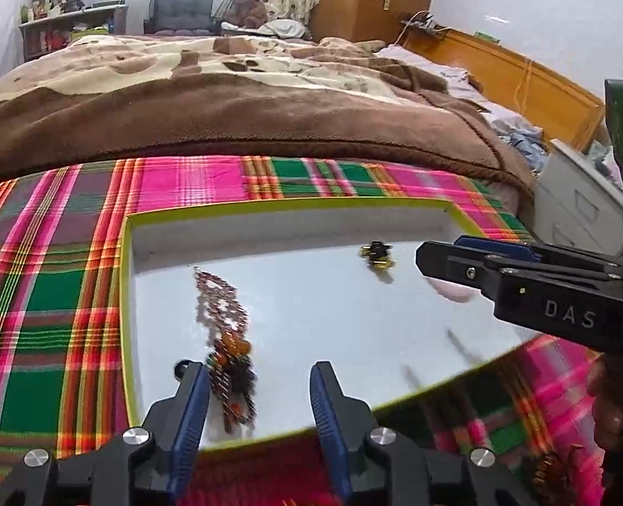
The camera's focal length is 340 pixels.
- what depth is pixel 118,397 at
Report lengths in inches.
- Approximately 5.4 in.
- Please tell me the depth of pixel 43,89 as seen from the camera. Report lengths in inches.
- Approximately 19.4 in.
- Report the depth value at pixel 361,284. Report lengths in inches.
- Approximately 9.3 in.
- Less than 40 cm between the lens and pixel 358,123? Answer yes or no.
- No.
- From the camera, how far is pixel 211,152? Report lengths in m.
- Approximately 0.577 m.
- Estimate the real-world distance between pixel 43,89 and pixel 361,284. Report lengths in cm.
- Approximately 74.1 cm.
